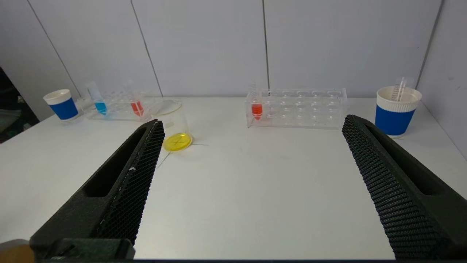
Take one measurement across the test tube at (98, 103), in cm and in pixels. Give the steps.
True size ≈ 11.0 cm
Opposite edges: (89, 82), (104, 115)
Apparent size = √((104 − 89)² + (115 − 82)²) = 36 px
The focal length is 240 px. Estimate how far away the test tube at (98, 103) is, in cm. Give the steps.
Distance = focal length × true size / apparent size = 240 × 11.0 / 36 = 73.3 cm
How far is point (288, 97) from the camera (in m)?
0.716
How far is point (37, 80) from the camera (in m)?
1.009
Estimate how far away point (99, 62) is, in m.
0.866
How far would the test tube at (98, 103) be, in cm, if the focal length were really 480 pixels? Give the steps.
Distance = focal length × true size / apparent size = 480 × 11.0 / 36 = 146.7 cm
